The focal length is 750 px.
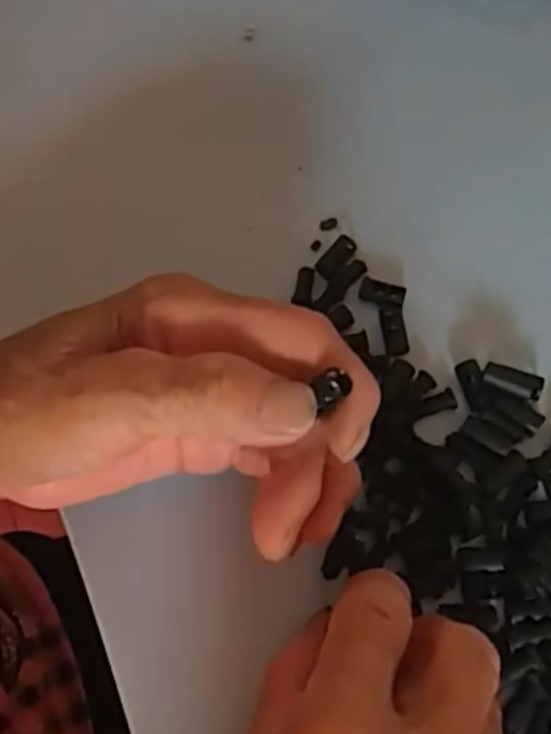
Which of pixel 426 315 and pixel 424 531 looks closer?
pixel 424 531

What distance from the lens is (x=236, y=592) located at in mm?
323

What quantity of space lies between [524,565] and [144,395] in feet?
0.459

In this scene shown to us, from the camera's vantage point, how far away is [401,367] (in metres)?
0.276

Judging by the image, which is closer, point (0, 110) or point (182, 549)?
point (182, 549)

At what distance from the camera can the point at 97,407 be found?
192 millimetres

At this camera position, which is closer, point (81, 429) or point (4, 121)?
point (81, 429)

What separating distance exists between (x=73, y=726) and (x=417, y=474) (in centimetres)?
21.8

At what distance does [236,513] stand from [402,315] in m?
0.108

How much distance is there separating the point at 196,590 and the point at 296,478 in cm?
13.3

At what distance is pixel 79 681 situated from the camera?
0.386m

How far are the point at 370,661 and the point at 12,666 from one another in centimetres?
22.3

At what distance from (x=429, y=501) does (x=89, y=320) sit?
13.1cm

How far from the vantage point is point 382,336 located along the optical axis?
0.286m

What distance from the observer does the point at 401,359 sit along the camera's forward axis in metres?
0.278

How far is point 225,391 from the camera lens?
0.195 meters

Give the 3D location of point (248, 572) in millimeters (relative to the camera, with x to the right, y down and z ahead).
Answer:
(-10, 85, 324)

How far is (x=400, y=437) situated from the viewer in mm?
268

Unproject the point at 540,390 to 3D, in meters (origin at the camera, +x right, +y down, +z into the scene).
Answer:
(0.097, 0.008, 0.271)

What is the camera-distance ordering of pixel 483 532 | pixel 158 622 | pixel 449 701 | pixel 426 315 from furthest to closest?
pixel 158 622
pixel 426 315
pixel 483 532
pixel 449 701

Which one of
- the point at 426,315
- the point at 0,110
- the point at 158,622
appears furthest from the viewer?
the point at 0,110

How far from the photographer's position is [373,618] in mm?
197

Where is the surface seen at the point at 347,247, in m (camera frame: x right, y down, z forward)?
(0.030, -0.049, 0.298)
